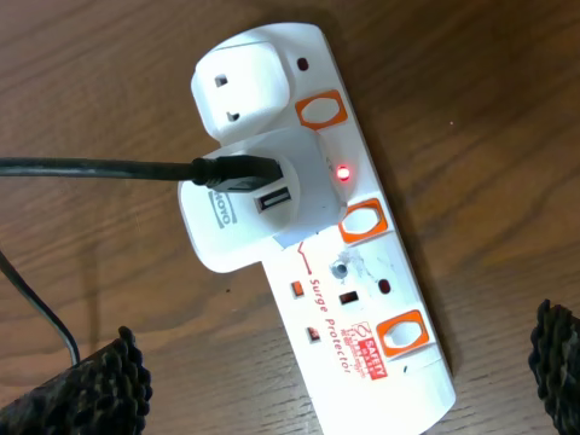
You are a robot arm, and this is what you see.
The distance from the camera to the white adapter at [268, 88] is 181 mm.
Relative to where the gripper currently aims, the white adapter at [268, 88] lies 27 mm left and 49 mm up.
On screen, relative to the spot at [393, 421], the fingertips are higher.
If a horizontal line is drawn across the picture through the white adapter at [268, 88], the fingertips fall below it.
